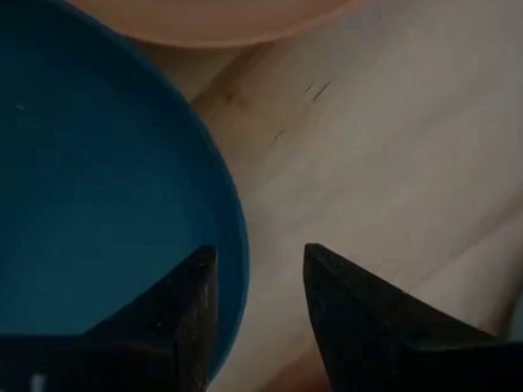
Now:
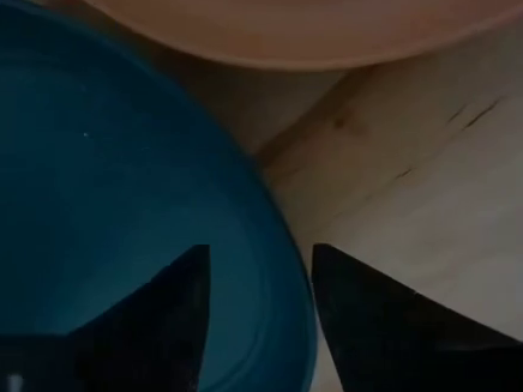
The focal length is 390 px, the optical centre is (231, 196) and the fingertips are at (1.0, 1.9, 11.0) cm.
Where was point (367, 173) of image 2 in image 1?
[252, 137]
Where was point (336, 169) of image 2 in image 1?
[229, 135]
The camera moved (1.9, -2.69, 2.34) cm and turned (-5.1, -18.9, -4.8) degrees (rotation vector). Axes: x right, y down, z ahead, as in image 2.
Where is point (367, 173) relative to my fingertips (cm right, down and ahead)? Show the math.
Match in image 1: (252, 137)
Lens distortion: small
With the camera's turn undone = (252, 137) rotated by (5.1, 18.9, 4.8) degrees = (397, 102)
Parallax in y = 102 - 173 = -71 px
Pixels from centre = 102 - 196 = -94 px
Depth = (focal length × move down - pixels from centre × move ahead) / parallax = (390 × (-2.69) - (-94) × 2.34) / (-71) = (-1049.1 - (-219.96)) / (-71) = -829.14 / (-71) = 11.7 cm
Right of the camera = (x - centre x) × depth / focal length = (367 - 231) × 11.7 / 390 = 4.1 cm
Down from the camera = (y - centre y) × depth / focal length = (173 - 196) × 11.7 / 390 = -0.7 cm
From the fingertips = (right, down, depth) - fingertips = (4.1, -0.7, 11.7) - (1.0, 1.9, 11.0) = (3.1, -2.6, 0.7) cm
Between the fingers? no
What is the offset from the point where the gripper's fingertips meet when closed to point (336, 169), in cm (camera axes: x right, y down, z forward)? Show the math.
Match in image 1: (229, 135)
Lens distortion: small
With the camera's turn undone = (229, 135) rotated by (5.1, 18.9, 4.8) degrees = (371, 100)
Parallax in y = 100 - 169 = -69 px
Pixels from centre = 100 - 196 = -96 px
Depth = (focal length × move down - pixels from centre × move ahead) / parallax = (390 × (-2.69) - (-96) × 2.34) / (-69) = (-1049.1 - (-224.64)) / (-69) = -824.46 / (-69) = 11.9 cm
Right of the camera = (x - centre x) × depth / focal length = (336 - 231) × 11.9 / 390 = 3.2 cm
Down from the camera = (y - centre y) × depth / focal length = (169 - 196) × 11.9 / 390 = -0.8 cm
From the fingertips = (right, down, depth) - fingertips = (3.2, -0.8, 11.9) - (1.0, 1.9, 11.0) = (2.2, -2.7, 0.9) cm
Between the fingers? no
